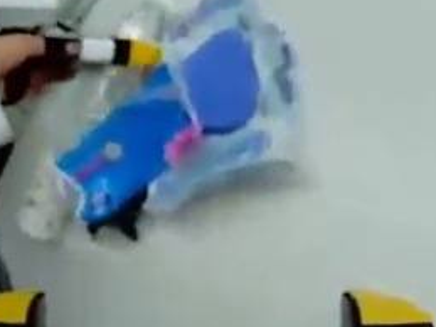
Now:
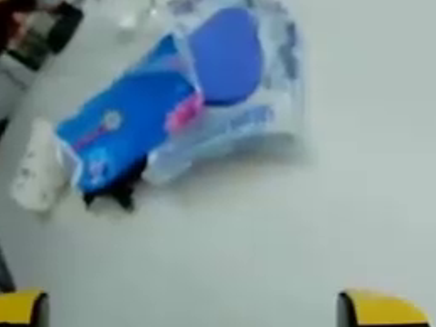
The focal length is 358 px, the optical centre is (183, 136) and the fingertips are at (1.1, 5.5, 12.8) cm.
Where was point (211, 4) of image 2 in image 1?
[205, 28]
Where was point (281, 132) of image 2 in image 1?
[280, 159]
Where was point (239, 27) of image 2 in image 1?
[234, 52]
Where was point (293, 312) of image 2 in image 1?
[298, 325]
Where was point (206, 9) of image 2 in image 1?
[200, 33]
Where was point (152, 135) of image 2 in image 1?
[152, 165]
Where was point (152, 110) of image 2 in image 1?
[151, 140]
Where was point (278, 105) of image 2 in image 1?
[275, 131]
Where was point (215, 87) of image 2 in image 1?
[212, 115]
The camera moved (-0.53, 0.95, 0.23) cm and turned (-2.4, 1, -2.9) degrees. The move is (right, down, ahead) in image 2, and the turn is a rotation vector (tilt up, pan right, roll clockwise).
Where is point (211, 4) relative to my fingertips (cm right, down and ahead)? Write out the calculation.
Same point in image 1: (205, 28)
Lens distortion: small
Corrected for the turn = (205, 28) rotated by (2.4, -1, 2.9) degrees = (205, 13)
Shift in y = 13 - 4 = 9 px, too small to triangulate
Depth ≈ 32.2 cm
Right of the camera ≈ 2.6 cm
Down from the camera ≈ -12.5 cm
Offset = (right, down, depth) - fingertips = (2.6, -12.5, 32.2) - (1.1, 5.5, 12.8) = (1.5, -18.0, 19.4) cm
Between the fingers? no
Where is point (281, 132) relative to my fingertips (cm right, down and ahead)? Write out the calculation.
Same point in image 1: (280, 159)
Lens distortion: small
Corrected for the turn = (280, 159) rotated by (2.4, -1, 2.9) degrees = (272, 149)
Shift in y = 149 - 132 = 17 px
Pixels from centre = 149 - 136 = 13 px
Depth = (focal length × move down - pixels from centre × move ahead) / shift = (358 × 0.95 - 13 × 0.23) / 17 = (340.1 - 2.99) / 17 = 337.11 / 17 = 19.8 cm
Right of the camera ≈ 5.6 cm
Down from the camera ≈ -0.2 cm
Offset = (right, down, depth) - fingertips = (5.6, -0.2, 19.8) - (1.1, 5.5, 12.8) = (4.5, -5.7, 7.0) cm
Between the fingers? no
